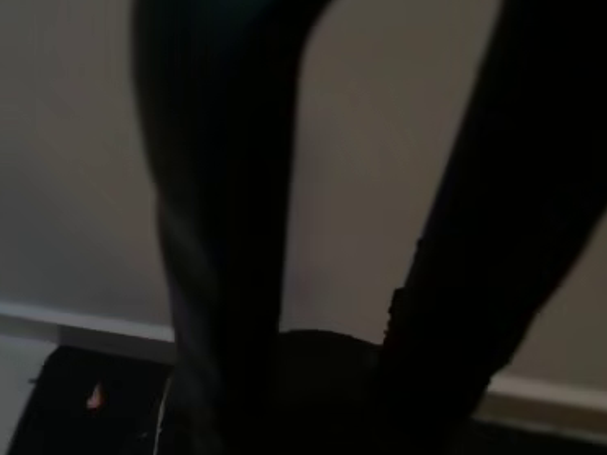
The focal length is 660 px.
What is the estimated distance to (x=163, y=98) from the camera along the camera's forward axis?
1.98 inches

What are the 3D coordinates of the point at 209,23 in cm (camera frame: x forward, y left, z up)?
(4.3, 0.6, 1.3)

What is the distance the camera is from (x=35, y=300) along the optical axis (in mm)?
743

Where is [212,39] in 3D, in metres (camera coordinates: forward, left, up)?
(0.044, 0.006, 0.013)

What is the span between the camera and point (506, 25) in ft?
0.168

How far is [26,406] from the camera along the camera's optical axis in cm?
80.9

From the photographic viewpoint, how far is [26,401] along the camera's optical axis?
2.674 ft

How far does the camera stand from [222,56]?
4.5cm

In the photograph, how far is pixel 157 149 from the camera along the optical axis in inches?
2.19

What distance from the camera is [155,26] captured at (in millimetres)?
45

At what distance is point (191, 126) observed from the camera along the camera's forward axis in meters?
0.051
